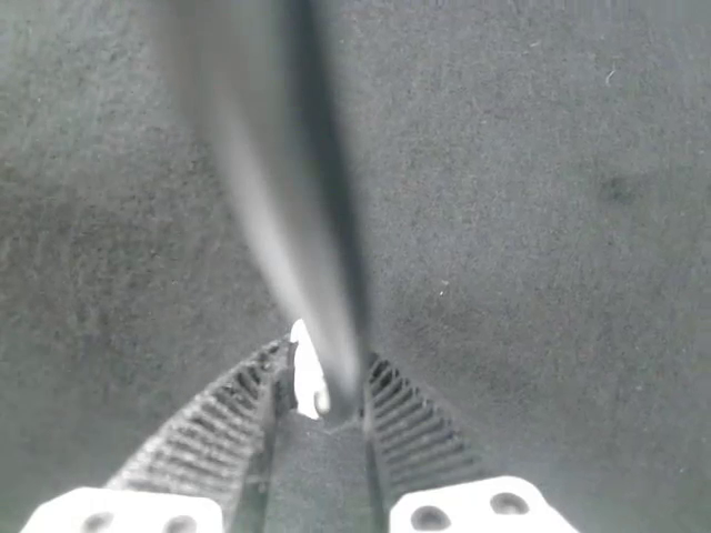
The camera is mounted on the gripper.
How far into the scene is the point at [100, 48], counting from the camera in centimetres? Return JSON.
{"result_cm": 17.7}

Guess how far the point at [560, 311] is from the lens. Measure in centimetres. Return JSON.
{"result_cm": 18.8}

Hey, which is nearer the camera, the point at [504, 436] or the point at [188, 509]? Return JSON.
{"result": "point at [188, 509]"}

Give me the depth of the point at [693, 261]. Measure in centimetres. Return JSON.
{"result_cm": 19.1}

Estimate the distance between the camera and the point at [111, 107]. Measure in centimetres. Return JSON.
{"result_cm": 17.7}

